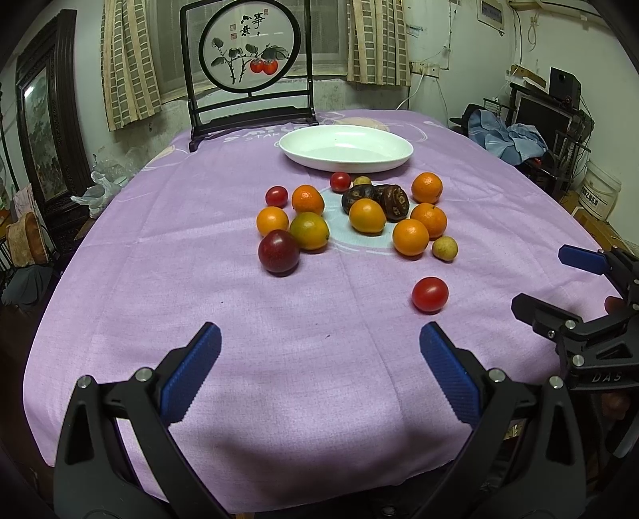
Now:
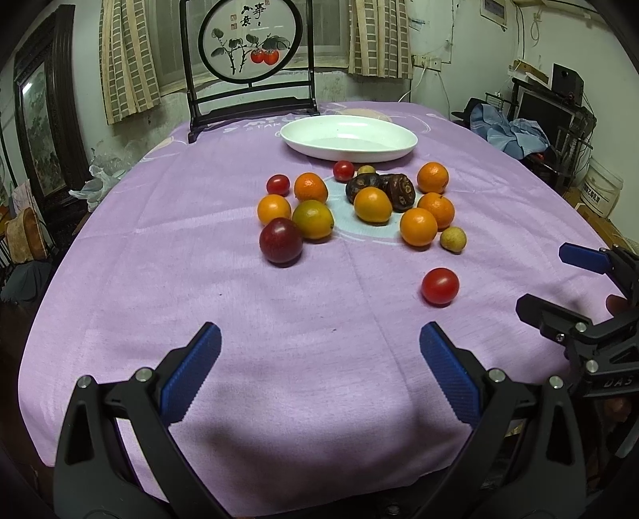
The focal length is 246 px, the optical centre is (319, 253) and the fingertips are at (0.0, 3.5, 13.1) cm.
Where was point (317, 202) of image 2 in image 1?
[314, 214]
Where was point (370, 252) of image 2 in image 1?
[363, 262]
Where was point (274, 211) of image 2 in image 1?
[273, 223]
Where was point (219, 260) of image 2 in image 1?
[221, 270]
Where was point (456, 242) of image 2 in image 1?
[447, 252]
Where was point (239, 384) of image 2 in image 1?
[240, 386]
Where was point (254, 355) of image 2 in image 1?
[253, 359]
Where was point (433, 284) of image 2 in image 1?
[423, 292]
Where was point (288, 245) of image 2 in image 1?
[286, 256]
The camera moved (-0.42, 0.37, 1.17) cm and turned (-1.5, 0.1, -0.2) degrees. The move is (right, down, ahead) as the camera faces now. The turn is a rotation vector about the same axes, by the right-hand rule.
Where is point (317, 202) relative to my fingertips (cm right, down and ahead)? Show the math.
Same point in image 1: (314, 214)
Lens distortion: small
Without the rotation = (314, 214) rotated by (1.5, -0.1, 0.2) degrees = (314, 207)
Shift in y = 207 − 202 = 5 px, too small to triangulate
Depth ≈ 23.2 cm
Right of the camera = (x − centre x) × depth / focal length = (317 − 319) × 23.2 / 246 = -0.2 cm
Down from the camera = (y − centre y) × depth / focal length = (202 − 253) × 23.2 / 246 = -4.8 cm
From the fingertips = (right, down, depth) − fingertips = (-0.2, -4.8, 23.2) − (0.0, 3.5, 13.1) = (-0.2, -8.3, 10.1) cm
Would closing now pinch that exact spot? no
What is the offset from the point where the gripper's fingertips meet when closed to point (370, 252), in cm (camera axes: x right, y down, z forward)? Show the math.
Same point in image 1: (363, 262)
Lens distortion: small
Without the rotation = (363, 262) rotated by (1.5, -0.1, 0.2) degrees = (363, 256)
Shift in x = 363 − 370 = -7 px, too small to triangulate
Depth ≈ 22.4 cm
Right of the camera = (x − centre x) × depth / focal length = (370 − 319) × 22.4 / 246 = 4.6 cm
Down from the camera = (y − centre y) × depth / focal length = (252 − 253) × 22.4 / 246 = -0.1 cm
From the fingertips = (right, down, depth) − fingertips = (4.6, -0.1, 22.4) − (0.0, 3.5, 13.1) = (4.6, -3.6, 9.3) cm
Would closing now pinch that exact spot? no
